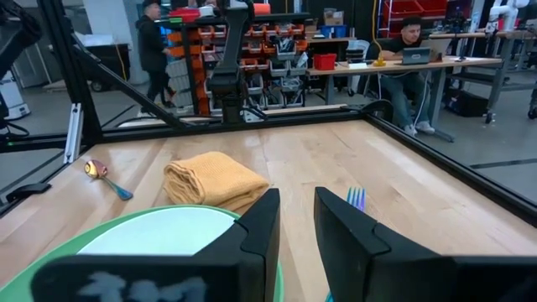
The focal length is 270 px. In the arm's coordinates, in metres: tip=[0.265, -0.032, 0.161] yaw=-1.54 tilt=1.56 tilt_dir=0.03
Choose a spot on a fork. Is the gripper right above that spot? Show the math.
Fork: at (357, 192)
Going straight down, the gripper lands: below the image
Gap right in the image ≈ 0.107 m
Gap up in the image ≈ 0.247 m
Image right, in the arm's axes = (cos(yaw), sin(yaw)) = (cos(-1.54), sin(-1.54)) = (0.031, -1.000)
Image up, in the arm's axes = (-sin(yaw), cos(yaw)) = (1.000, 0.031)
Move = gap right * image right + gap up * image up = 0.107 * (0.031, -1.000) + 0.247 * (1.000, 0.031) = (0.250, -0.099) m
Goal = tip + move = (0.265, -0.032) + (0.250, -0.099) = (0.515, -0.131) m
Distance to move = sqrt(0.250^2 + (-0.099)^2) = 0.269 m
Lined up (within 0.02 m)? 0.269 >= 0.02, so no
